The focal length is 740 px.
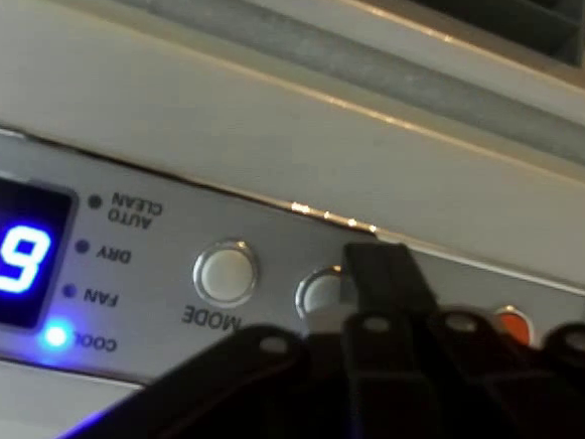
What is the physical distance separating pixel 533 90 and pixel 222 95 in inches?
3.25

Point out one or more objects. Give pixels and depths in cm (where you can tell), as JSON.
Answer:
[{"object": "orange-red button", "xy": [514, 326]}, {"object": "white button", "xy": [319, 292], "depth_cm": 17.6}]

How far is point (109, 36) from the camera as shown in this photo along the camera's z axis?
14.8cm

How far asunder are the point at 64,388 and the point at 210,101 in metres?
0.071

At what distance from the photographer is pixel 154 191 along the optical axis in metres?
0.158

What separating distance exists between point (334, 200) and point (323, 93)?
0.025 m

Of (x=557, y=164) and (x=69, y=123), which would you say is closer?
(x=69, y=123)

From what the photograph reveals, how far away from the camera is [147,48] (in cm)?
15.1

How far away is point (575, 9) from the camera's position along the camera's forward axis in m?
0.258

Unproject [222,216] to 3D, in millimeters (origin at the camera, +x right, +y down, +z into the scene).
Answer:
(-16, -1, 165)

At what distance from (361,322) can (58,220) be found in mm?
68

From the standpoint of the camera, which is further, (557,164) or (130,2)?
(557,164)

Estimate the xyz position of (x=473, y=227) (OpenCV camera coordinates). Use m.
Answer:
(0.045, 0.002, 0.187)

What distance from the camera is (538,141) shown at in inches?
7.84

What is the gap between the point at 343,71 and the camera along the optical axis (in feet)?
0.581

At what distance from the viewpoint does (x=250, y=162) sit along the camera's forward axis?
0.164 m

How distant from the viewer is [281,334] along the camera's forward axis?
122 millimetres
